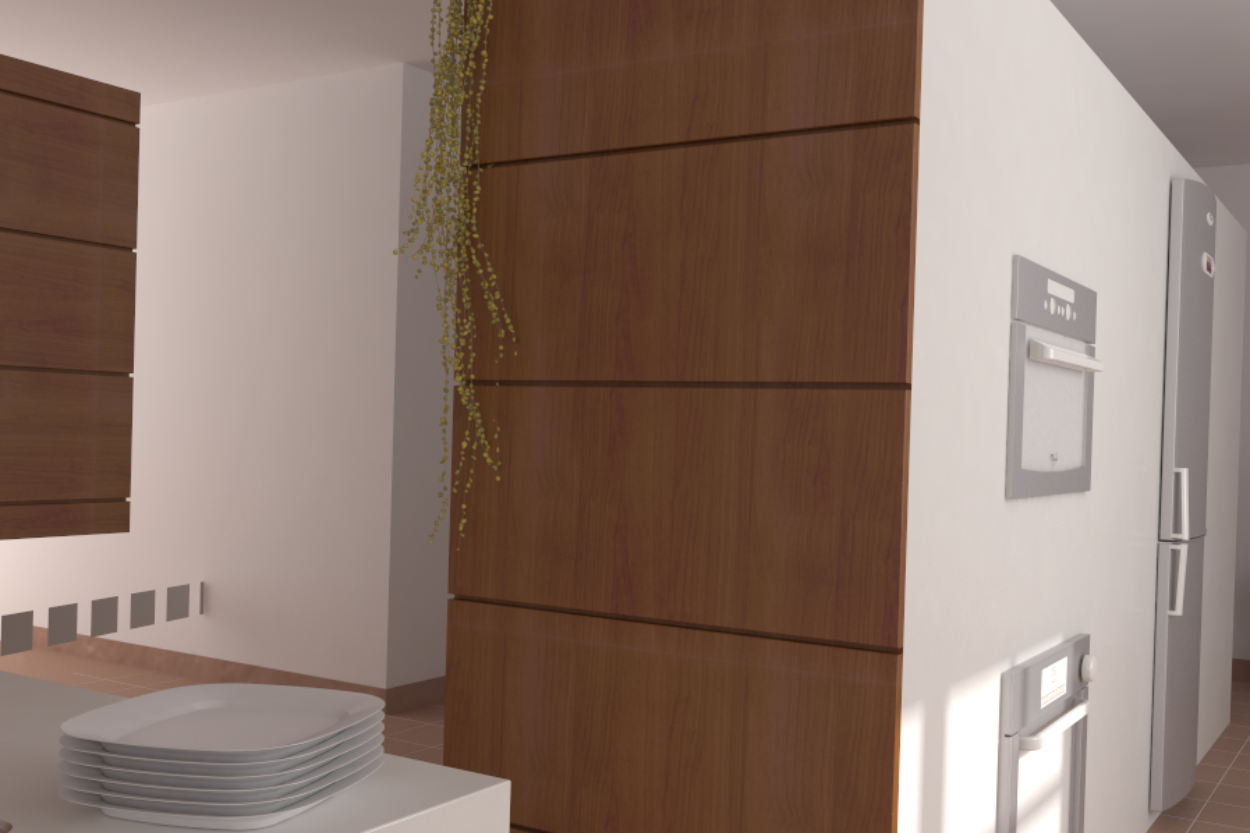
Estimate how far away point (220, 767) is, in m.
1.04
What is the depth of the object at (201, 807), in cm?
105.3
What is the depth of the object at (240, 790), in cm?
105.3
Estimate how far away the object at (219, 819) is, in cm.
105.3
